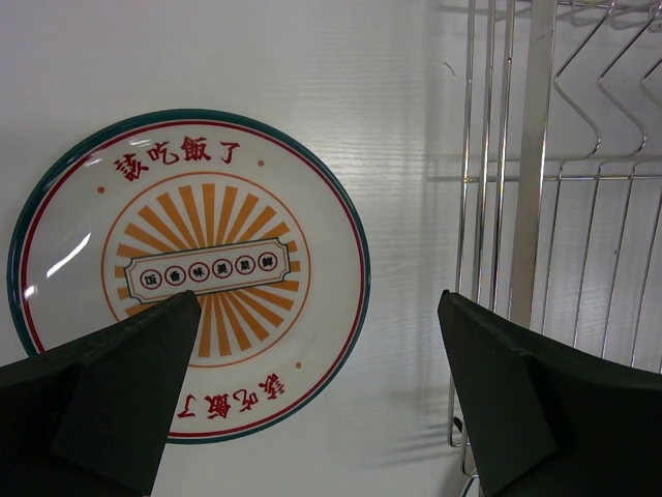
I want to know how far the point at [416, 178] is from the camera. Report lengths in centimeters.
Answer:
27.3
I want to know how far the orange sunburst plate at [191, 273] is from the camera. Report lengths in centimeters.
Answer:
24.8
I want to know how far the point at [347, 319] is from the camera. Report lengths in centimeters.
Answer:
26.5
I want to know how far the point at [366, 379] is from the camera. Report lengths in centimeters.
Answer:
29.4
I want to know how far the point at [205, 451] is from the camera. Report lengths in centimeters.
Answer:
27.6
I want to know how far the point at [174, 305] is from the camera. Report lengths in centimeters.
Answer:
12.7
